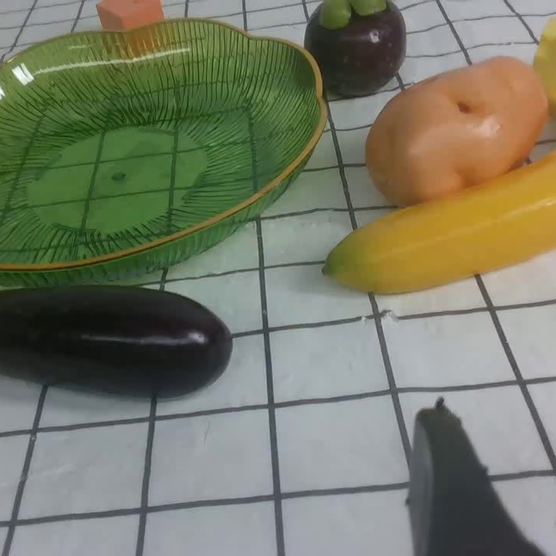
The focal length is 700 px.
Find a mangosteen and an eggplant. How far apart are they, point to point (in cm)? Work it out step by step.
Mangosteen: at (354, 33), depth ≈ 41.0 cm
Eggplant: at (123, 340), depth ≈ 26.6 cm
Offset across the image ≈ 20.2 cm
Depth offset = 41.0 - 26.6 = 14.4 cm
Distance = √(offset across the image² + depth offset²) = √(20.2² + 14.4²) = 24.8 cm
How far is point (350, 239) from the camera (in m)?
0.310
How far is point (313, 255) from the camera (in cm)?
34.0
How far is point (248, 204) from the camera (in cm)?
31.6
